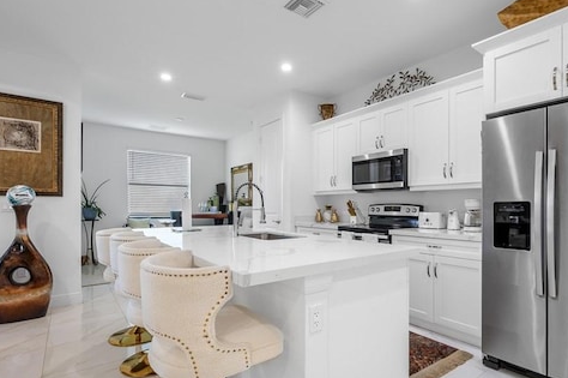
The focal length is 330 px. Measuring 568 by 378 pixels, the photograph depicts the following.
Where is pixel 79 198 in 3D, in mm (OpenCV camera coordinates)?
(-2401, 130, 4126)

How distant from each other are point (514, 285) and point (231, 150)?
721cm

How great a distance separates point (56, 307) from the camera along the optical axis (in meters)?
3.89

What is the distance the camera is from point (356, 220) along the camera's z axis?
4411mm

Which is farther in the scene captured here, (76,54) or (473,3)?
(76,54)

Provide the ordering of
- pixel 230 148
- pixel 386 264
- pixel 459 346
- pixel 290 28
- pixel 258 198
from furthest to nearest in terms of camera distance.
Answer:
1. pixel 230 148
2. pixel 258 198
3. pixel 290 28
4. pixel 459 346
5. pixel 386 264

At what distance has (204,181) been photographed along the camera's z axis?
842cm

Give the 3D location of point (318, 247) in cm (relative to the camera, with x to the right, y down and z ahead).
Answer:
(20, 34, 186)

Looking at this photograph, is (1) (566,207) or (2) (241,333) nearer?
(2) (241,333)

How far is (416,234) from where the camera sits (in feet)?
9.73

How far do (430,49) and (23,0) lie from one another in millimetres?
3653

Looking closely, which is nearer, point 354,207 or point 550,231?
point 550,231

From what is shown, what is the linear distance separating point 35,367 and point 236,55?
327 cm

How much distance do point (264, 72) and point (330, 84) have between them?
94 centimetres

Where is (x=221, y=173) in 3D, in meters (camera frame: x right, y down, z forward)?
(-1.59, -0.38, 8.69)

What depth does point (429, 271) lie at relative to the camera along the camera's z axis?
111 inches

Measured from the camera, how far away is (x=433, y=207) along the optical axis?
3.53 metres

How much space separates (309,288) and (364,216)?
320cm

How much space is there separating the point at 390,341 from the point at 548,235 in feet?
3.89

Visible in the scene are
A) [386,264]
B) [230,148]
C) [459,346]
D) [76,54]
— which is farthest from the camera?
[230,148]

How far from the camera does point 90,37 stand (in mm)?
3446

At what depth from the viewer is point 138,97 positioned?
5.39 m

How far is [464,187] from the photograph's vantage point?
2.95 m
